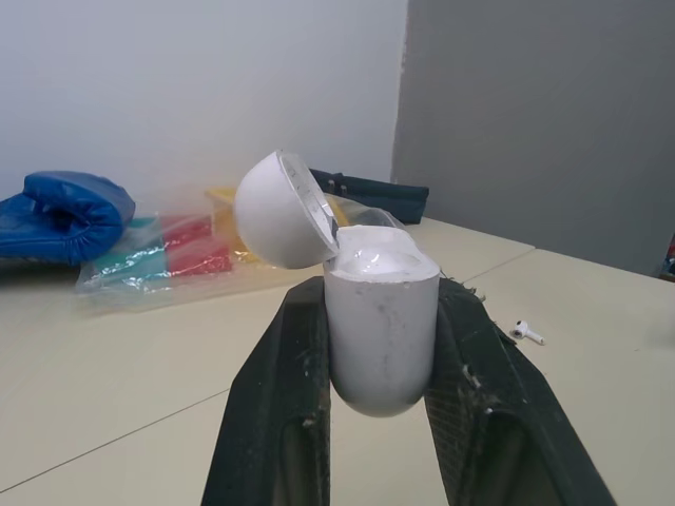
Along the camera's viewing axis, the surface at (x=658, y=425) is 275 mm out.
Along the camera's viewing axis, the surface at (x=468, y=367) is 62 mm out.
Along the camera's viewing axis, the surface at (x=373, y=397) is 72 mm out.
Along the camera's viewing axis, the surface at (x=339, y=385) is 76 mm out.
